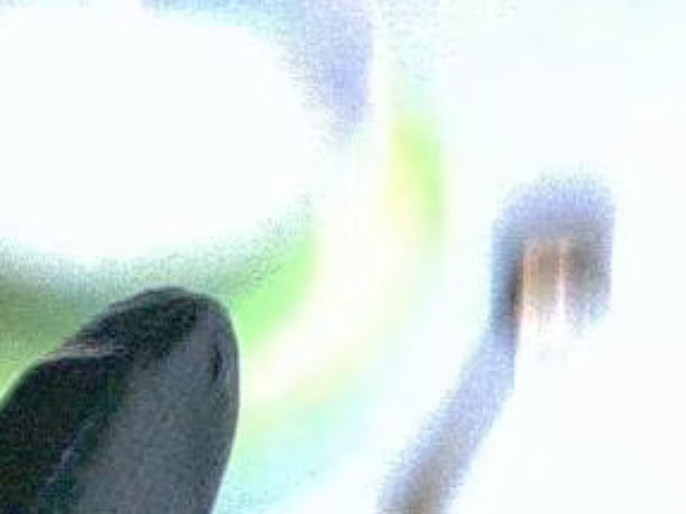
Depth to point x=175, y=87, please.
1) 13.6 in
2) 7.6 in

1

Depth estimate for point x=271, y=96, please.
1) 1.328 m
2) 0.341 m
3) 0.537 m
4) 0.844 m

2

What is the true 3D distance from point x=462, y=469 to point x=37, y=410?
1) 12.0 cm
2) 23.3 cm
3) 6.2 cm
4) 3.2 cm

2

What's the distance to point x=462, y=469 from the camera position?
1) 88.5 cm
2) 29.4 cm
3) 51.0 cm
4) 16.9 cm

2

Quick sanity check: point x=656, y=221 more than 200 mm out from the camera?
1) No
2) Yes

2

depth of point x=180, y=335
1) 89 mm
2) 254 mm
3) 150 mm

1

